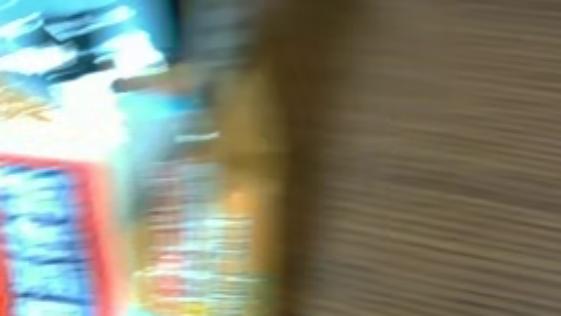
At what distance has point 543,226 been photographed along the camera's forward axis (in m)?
0.18

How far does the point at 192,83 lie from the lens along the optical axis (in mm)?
166

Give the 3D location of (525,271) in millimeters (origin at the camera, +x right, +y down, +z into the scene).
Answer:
(65, 31, 187)

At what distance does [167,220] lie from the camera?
17.9cm

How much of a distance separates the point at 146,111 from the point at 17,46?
3.8 centimetres

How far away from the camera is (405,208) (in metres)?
0.19

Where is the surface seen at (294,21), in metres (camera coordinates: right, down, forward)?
(0.003, -0.039, 0.196)

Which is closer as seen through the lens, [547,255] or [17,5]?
[17,5]

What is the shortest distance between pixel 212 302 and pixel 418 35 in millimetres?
92

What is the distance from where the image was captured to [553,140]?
7.23 inches

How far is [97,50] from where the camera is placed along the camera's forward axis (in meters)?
0.16

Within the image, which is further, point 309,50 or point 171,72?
point 309,50

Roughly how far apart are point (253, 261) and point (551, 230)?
0.08 m

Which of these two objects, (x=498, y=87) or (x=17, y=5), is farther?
(x=498, y=87)

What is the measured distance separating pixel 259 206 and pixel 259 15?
2.21 inches

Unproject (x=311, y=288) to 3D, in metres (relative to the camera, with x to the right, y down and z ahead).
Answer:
(0.009, 0.039, 0.200)

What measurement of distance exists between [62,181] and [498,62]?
120 mm

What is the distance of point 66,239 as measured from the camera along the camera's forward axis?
18.4 cm

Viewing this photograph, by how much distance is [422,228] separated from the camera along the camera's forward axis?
0.19 metres

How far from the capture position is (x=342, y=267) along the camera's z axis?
0.650 ft

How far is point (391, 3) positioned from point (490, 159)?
0.163 ft
